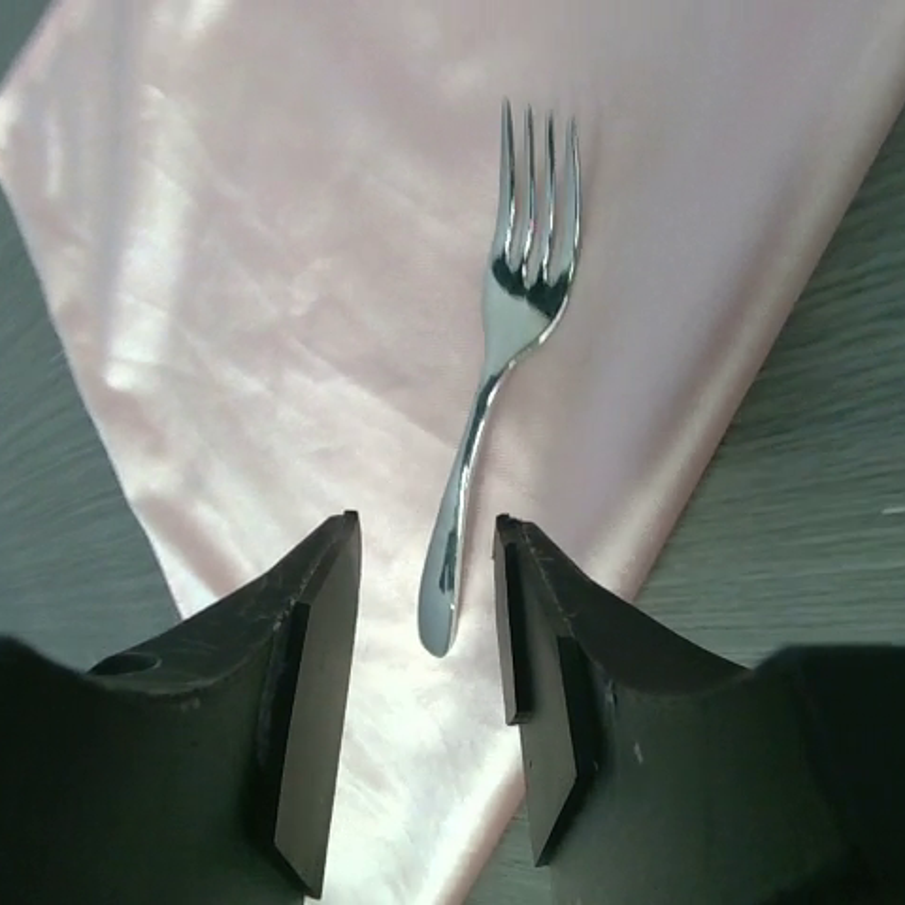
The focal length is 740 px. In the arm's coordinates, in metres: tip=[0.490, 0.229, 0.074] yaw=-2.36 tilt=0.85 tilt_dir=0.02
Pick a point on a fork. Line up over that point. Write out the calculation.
Fork: pixel (534, 253)
Going straight down, the gripper lands at: (564, 469)
Gap right in the image ≈ -0.010 m
Gap up in the image ≈ 0.054 m
Image right, in the arm's axes = (cos(yaw), sin(yaw)) = (cos(-2.36), sin(-2.36)) = (-0.710, -0.704)
Image up, in the arm's axes = (-sin(yaw), cos(yaw)) = (0.704, -0.710)
Move = gap right * image right + gap up * image up = -0.010 * (-0.710, -0.704) + 0.054 * (0.704, -0.710) = (0.045, -0.031) m
New position = tip + move = (0.490, 0.229) + (0.045, -0.031) = (0.535, 0.198) m
Length of the move = sqrt(0.045^2 + (-0.031)^2) = 0.055 m
Lined up before the move (within 0.02 m)? 0.055 >= 0.02, so no
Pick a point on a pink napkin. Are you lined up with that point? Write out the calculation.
Pink napkin: pixel (253, 183)
Going straight down, the gripper lands at: (564, 469)
Gap right in the image ≈ -0.110 m
Gap up in the image ≈ 0.070 m
Image right, in the arm's axes = (cos(yaw), sin(yaw)) = (cos(-2.36), sin(-2.36)) = (-0.710, -0.704)
Image up, in the arm's axes = (-sin(yaw), cos(yaw)) = (0.704, -0.710)
Move = gap right * image right + gap up * image up = -0.110 * (-0.710, -0.704) + 0.070 * (0.704, -0.710) = (0.127, 0.028) m
New position = tip + move = (0.490, 0.229) + (0.127, 0.028) = (0.617, 0.257) m
Length of the move = sqrt(0.127^2 + 0.028^2) = 0.130 m
Lined up (within 0.02 m)? 0.130 >= 0.02, so no
